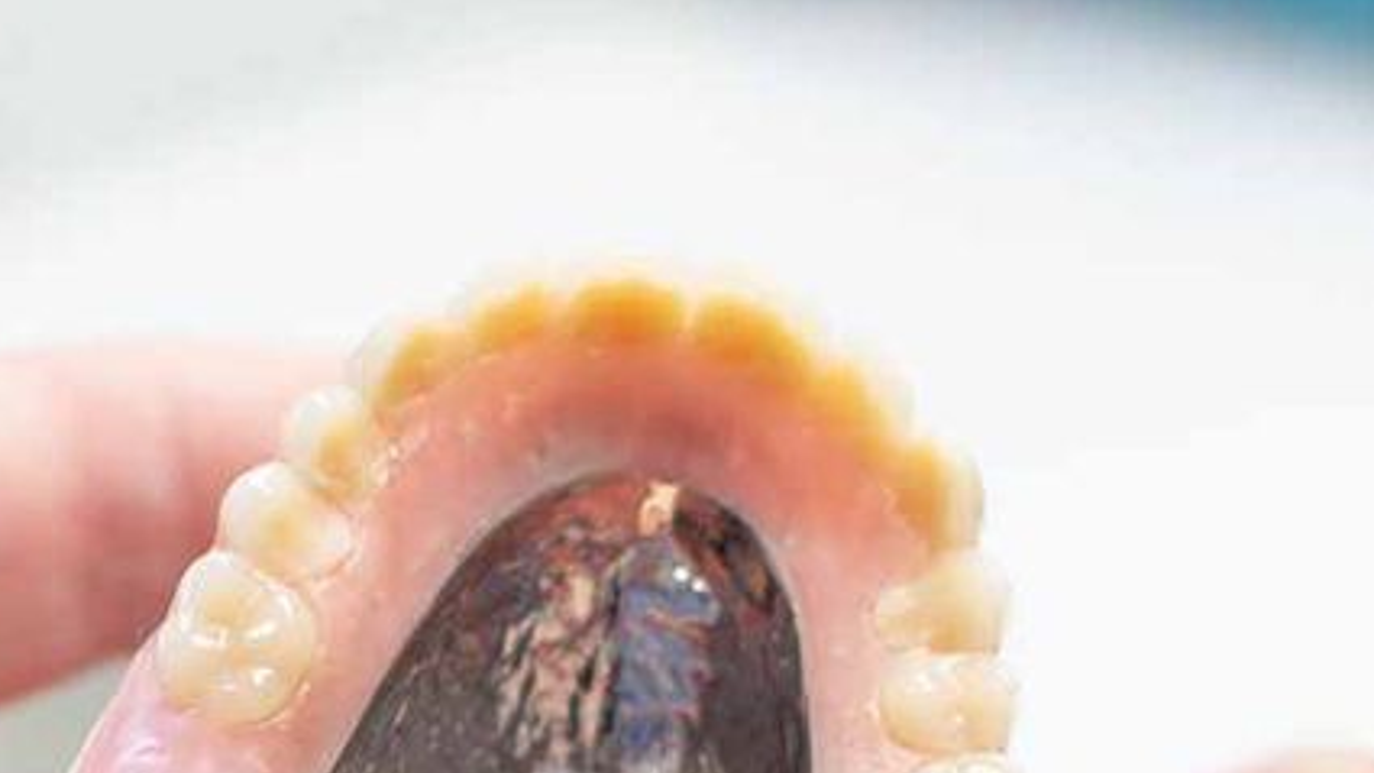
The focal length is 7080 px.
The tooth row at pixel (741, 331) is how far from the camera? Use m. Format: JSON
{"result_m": 0.485}
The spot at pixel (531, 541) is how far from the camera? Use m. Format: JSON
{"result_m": 0.504}
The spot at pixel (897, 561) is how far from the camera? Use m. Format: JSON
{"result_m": 0.492}
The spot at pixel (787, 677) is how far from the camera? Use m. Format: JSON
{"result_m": 0.505}
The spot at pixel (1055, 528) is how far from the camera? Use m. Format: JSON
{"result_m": 0.748}
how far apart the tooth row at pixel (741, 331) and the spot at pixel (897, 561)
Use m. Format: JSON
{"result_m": 0.020}
